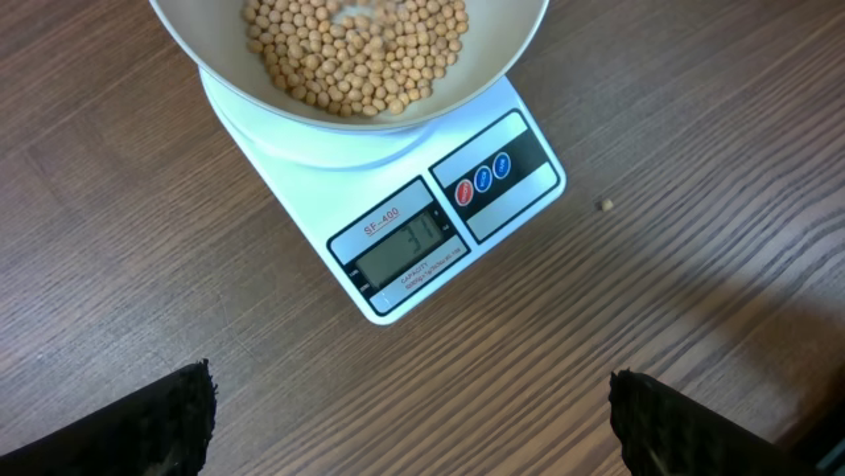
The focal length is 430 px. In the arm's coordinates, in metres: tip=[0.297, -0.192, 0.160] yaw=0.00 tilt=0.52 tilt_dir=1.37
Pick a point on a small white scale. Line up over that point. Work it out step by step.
Small white scale: at (444, 183)
Where the gripper would land: (390, 309)
Gap right in the image ≈ 0.030 m
Gap up in the image ≈ 0.074 m
Image right, in the arm's axes = (cos(yaw), sin(yaw)) = (cos(0.00), sin(0.00)) = (1.000, 0.000)
Image up, in the arm's axes = (-sin(yaw), cos(yaw)) = (0.000, 1.000)
Move = gap right × image right + gap up × image up = 0.030 × (1.000, 0.000) + 0.074 × (0.000, 1.000) = (0.030, 0.074) m
New position = tip + move = (0.297, -0.192) + (0.030, 0.074) = (0.327, -0.118) m
Length of the move = √(0.030² + 0.074²) = 0.080 m
Lined up before moving (within 0.02 m)? 0.080 ≥ 0.02, so no
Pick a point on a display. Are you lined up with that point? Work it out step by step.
Display: at (417, 237)
Where the gripper would land: (390, 309)
Gap right in the image ≈ 0.016 m
Gap up in the image ≈ 0.042 m
Image right, in the arm's axes = (cos(yaw), sin(yaw)) = (cos(0.00), sin(0.00)) = (1.000, 0.000)
Image up, in the arm's axes = (-sin(yaw), cos(yaw)) = (0.000, 1.000)
Move = gap right × image right + gap up × image up = 0.016 × (1.000, 0.000) + 0.042 × (0.000, 1.000) = (0.016, 0.042) m
New position = tip + move = (0.297, -0.192) + (0.016, 0.042) = (0.313, -0.150) m
Length of the move = √(0.016² + 0.042²) = 0.045 m
Lined up (within 0.02 m)? 0.045 ≥ 0.02, so no
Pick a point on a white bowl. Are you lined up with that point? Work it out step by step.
White bowl: at (203, 21)
Where the gripper would land: (390, 309)
Gap right in the image ≈ -0.086 m
Gap up in the image ≈ 0.132 m
Image right, in the arm's axes = (cos(yaw), sin(yaw)) = (cos(0.00), sin(0.00)) = (1.000, 0.000)
Image up, in the arm's axes = (-sin(yaw), cos(yaw)) = (0.000, 1.000)
Move = gap right × image right + gap up × image up = -0.086 × (1.000, 0.000) + 0.132 × (0.000, 1.000) = (-0.086, 0.132) m
New position = tip + move = (0.297, -0.192) + (-0.086, 0.132) = (0.211, -0.060) m
Length of the move = √((-0.086)² + 0.132²) = 0.158 m
Lined up (within 0.02 m)? 0.158 ≥ 0.02, so no
